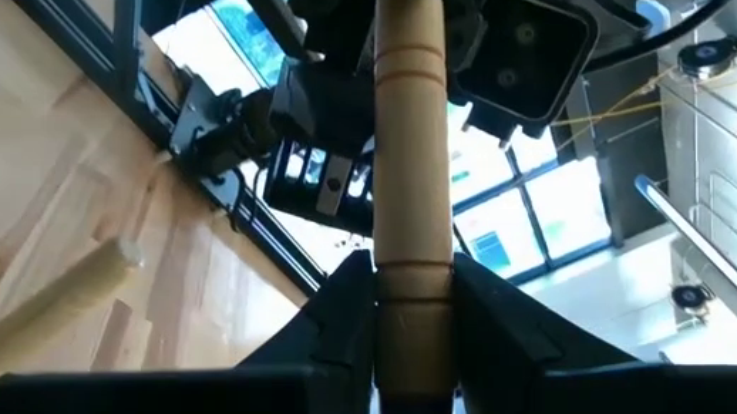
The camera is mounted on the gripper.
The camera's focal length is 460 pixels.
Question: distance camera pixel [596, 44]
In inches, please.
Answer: 7.0 in

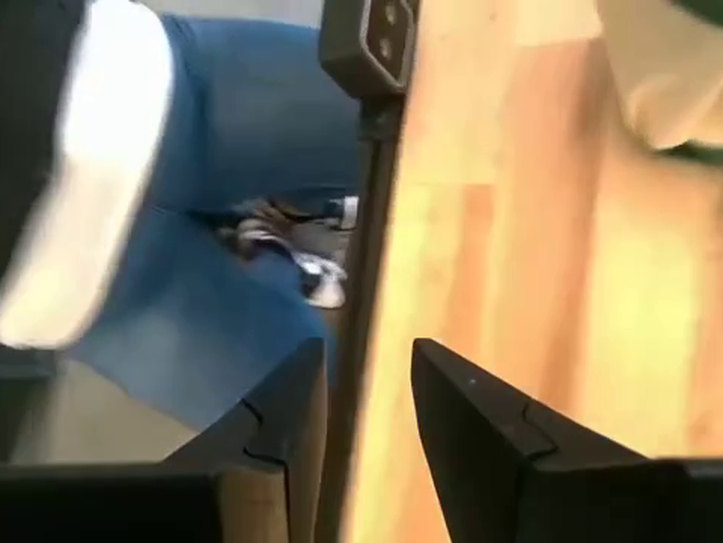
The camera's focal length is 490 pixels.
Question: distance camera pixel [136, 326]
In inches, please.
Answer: 22.0 in

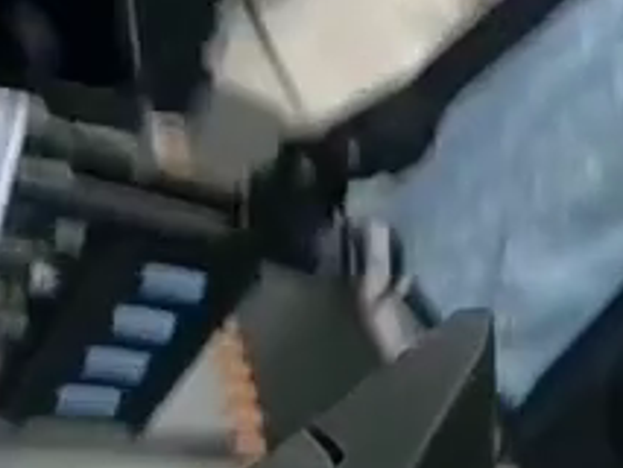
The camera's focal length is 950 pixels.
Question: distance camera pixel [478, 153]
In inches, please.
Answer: 95.5 in

